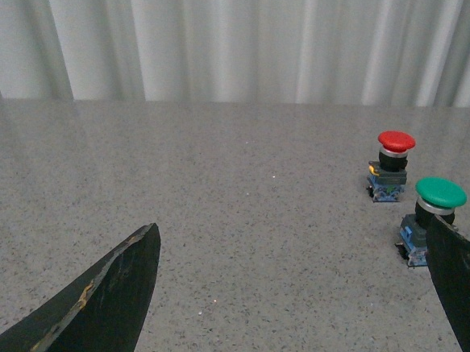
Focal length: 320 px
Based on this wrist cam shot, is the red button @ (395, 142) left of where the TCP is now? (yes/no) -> No
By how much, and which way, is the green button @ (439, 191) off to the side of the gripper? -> Right: 14.1 cm
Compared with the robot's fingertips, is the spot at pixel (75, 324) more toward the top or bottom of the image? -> Bottom
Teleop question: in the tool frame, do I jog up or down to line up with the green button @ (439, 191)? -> Down
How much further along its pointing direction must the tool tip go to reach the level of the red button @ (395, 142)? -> 22.7 cm
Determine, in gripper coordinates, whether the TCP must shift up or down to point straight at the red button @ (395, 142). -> Down
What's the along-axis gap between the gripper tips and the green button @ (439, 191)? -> 13.9 cm
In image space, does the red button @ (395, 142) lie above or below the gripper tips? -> Above
